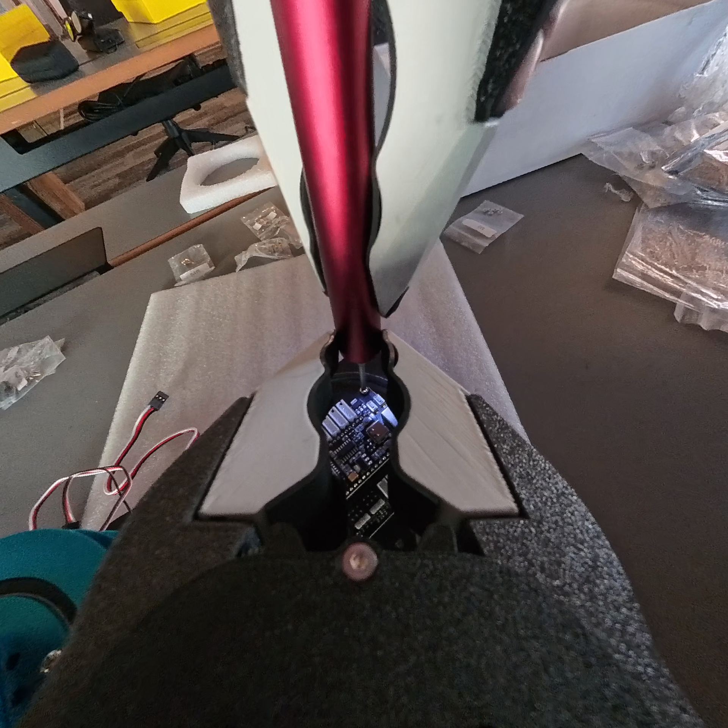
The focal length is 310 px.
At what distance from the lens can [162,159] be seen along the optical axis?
6.340 ft

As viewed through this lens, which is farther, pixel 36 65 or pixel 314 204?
pixel 36 65

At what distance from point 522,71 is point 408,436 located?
0.273 ft

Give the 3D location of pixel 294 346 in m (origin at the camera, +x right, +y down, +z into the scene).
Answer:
(-0.054, -0.013, 0.237)

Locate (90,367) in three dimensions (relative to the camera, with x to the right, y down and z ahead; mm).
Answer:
(-243, 3, 271)

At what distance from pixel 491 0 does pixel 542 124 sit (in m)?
0.285

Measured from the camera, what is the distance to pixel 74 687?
0.042 meters

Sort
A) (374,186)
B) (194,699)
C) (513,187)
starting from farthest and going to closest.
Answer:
(513,187) > (374,186) > (194,699)

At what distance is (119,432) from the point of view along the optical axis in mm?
225

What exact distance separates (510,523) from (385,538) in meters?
0.110

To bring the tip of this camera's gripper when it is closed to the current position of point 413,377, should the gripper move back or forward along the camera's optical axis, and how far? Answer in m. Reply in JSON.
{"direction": "back", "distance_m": 0.050}

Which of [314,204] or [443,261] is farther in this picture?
[443,261]

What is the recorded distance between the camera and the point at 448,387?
0.099 m

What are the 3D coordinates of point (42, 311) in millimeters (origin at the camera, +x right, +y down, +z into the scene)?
(-345, -56, 328)

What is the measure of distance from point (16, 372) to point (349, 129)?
0.382 m

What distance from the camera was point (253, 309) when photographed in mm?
266

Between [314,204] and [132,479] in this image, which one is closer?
[314,204]

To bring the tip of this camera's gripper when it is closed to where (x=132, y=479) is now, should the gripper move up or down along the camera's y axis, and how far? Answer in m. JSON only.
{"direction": "down", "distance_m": 0.089}

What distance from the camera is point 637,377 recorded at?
7.19 inches

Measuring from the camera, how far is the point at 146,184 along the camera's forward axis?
1.466ft

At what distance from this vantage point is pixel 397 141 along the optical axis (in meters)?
0.072

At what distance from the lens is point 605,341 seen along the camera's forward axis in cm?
19.8

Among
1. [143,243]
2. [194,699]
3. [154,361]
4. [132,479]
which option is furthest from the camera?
[143,243]

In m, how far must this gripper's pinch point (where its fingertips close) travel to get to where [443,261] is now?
0.144

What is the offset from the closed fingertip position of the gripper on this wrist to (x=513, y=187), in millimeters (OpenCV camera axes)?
(143, -155, 140)

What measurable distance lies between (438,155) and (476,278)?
18.8 centimetres

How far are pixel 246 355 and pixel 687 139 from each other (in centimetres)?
40.7
